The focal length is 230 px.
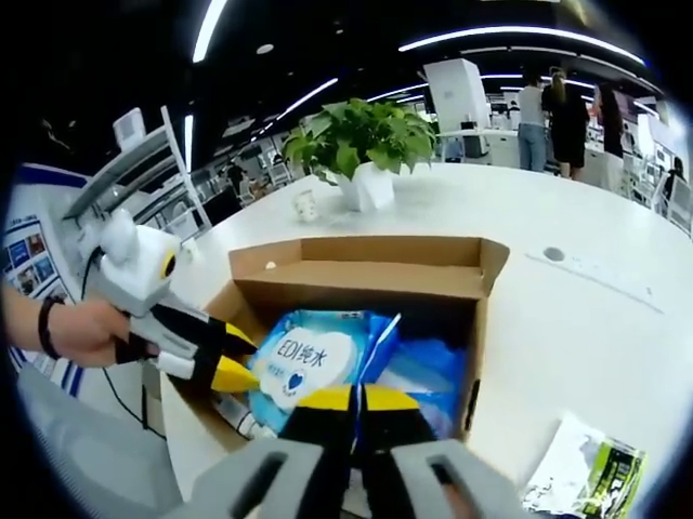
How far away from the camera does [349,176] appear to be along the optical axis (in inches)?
16.74

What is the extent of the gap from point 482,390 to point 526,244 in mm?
269

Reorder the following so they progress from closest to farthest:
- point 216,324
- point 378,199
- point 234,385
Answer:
point 234,385, point 216,324, point 378,199

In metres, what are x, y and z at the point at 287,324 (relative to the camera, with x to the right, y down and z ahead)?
(-0.067, 0.046, 0.213)

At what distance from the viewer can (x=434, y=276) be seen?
0.210 metres

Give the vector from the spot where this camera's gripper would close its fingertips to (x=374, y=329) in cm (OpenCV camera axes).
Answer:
(0.0, -2.2, 1.5)

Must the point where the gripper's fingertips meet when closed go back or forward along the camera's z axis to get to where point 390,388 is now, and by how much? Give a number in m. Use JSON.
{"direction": "back", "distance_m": 0.028}

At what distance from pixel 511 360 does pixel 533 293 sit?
106 mm

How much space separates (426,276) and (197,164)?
21.724 feet

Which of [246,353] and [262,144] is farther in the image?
[262,144]

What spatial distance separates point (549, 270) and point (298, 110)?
6.691 m

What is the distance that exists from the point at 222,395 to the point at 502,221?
1.754 feet

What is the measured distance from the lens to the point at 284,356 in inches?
6.89

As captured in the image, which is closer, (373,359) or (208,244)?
(373,359)

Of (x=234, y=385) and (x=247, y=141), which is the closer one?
(x=234, y=385)

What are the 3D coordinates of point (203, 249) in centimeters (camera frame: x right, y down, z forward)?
(-71.7, -13.4, 89.3)

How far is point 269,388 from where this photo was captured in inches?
6.09

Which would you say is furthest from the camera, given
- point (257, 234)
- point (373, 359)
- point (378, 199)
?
point (257, 234)

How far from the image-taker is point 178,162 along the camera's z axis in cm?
133.7

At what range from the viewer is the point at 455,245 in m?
0.279

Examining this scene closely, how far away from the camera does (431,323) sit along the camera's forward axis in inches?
6.37

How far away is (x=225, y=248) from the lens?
2.445 ft

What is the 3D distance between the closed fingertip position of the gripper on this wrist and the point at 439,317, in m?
0.063

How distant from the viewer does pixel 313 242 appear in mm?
387

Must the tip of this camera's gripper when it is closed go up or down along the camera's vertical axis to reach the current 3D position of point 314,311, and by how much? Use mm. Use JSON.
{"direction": "up", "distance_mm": 25}

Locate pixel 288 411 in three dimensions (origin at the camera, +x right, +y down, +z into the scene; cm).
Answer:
(-4.5, 9.0, 12.9)

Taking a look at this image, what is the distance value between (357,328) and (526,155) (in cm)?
274.7
